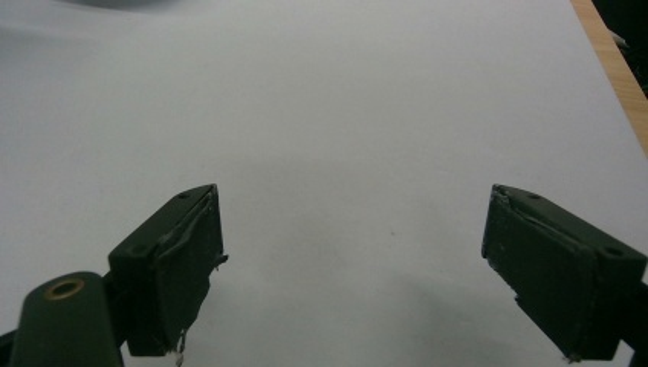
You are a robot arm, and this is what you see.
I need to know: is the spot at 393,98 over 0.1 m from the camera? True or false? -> True.
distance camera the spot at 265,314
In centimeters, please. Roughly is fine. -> Approx. 12 cm.
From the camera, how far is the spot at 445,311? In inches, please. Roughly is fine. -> Approx. 5 in.
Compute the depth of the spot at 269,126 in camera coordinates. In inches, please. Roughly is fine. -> Approx. 7 in.
